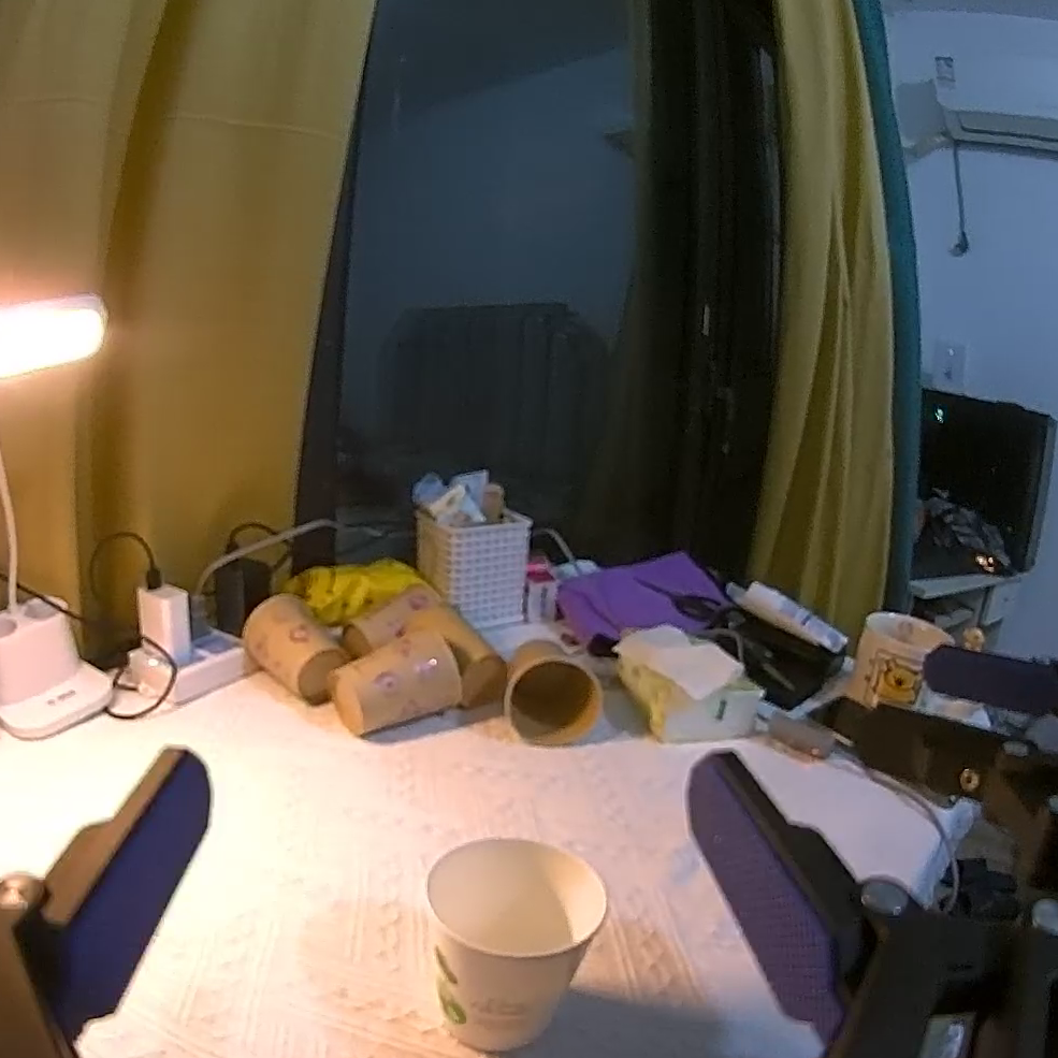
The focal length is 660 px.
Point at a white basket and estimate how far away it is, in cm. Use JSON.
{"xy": [476, 564], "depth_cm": 68.1}
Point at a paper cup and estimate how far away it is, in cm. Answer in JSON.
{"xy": [517, 909], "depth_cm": 26.5}
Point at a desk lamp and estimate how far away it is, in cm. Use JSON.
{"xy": [40, 681], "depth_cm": 46.3}
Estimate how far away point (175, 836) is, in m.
0.10
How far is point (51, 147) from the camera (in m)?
0.34
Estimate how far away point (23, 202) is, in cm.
35.0
